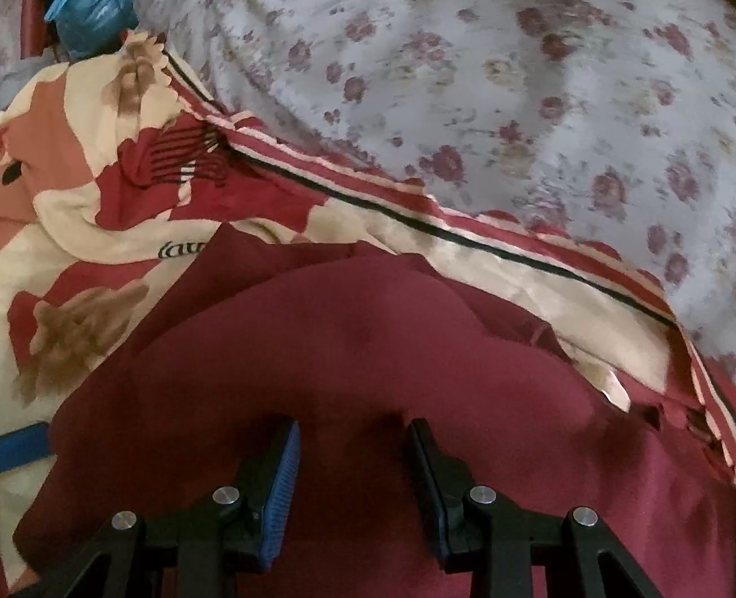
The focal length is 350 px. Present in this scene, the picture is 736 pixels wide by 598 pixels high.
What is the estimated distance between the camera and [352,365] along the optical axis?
0.12 m

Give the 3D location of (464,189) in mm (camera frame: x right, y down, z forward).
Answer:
(66, -76, 225)

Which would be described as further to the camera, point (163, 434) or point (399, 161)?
point (399, 161)

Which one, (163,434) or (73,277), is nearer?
(163,434)

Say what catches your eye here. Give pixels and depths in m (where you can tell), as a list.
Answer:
- white floral sheet [513, 81]: 0.184 m
- blue plastic bag [90, 2]

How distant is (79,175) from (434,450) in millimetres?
341

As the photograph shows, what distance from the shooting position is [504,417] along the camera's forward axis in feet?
0.39

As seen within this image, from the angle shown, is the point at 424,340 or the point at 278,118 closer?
the point at 424,340

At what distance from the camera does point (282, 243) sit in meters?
0.21

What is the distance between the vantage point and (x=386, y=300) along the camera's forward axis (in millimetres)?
140

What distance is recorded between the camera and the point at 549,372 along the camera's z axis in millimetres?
135

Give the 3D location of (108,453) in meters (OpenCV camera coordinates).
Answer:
(-0.090, 0.051, 0.087)

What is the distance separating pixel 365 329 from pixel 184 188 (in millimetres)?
227

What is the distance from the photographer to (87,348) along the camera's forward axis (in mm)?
145

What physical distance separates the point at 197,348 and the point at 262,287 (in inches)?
1.48

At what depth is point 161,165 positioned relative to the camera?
25.3cm

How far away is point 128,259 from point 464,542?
0.858ft

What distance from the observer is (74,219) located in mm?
210
